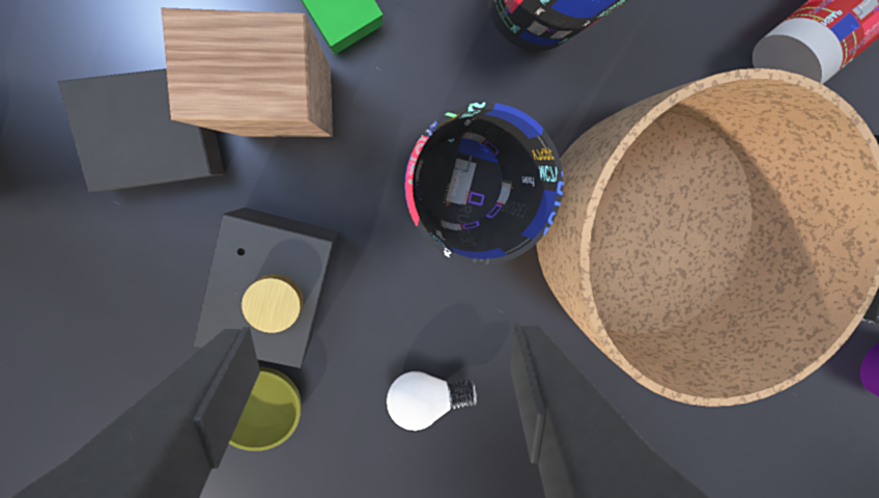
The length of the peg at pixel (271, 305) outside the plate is 11 mm.
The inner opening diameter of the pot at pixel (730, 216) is 159 mm.
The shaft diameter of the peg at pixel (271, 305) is 28 mm.
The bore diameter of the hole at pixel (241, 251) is 4 mm.
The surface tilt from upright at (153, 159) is 90°.
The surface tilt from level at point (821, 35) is 23°.
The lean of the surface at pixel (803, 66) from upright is 0°.
